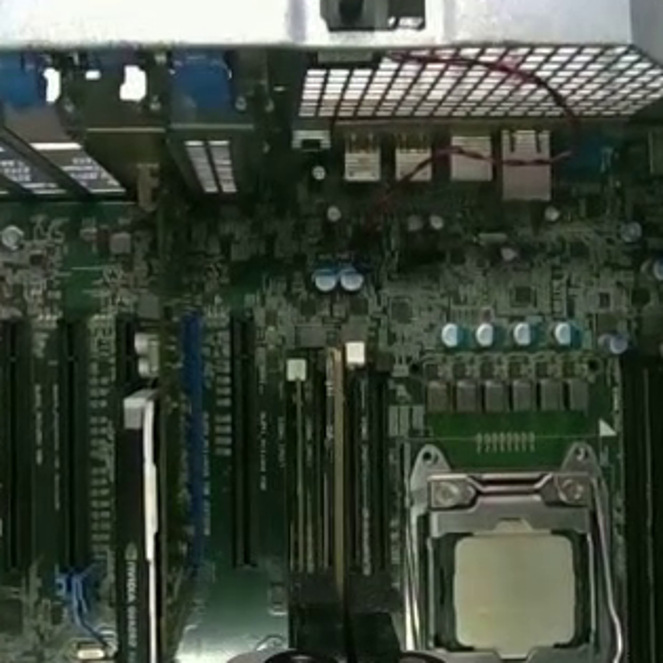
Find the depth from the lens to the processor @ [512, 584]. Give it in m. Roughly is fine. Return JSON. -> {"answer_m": 0.30}
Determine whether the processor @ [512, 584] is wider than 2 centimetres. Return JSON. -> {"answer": true}
